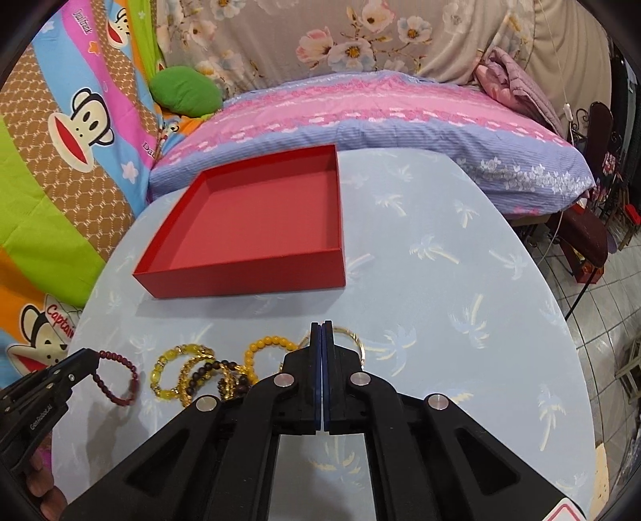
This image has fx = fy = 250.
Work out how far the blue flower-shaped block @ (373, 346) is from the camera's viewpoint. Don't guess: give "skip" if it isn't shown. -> skip
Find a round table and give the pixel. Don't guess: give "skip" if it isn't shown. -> (440, 281)
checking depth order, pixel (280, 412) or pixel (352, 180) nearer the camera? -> pixel (280, 412)
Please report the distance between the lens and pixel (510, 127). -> 45.5 cm
